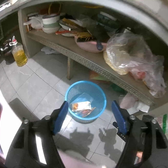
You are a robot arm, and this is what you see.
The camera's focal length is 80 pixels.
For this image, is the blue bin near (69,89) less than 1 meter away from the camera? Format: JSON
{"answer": true}
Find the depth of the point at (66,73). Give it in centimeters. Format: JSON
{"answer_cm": 81.3}
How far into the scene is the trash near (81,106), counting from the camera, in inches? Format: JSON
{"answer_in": 23.4}
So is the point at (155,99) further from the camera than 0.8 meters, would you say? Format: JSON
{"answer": false}
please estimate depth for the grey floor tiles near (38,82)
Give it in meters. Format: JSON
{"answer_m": 0.699}
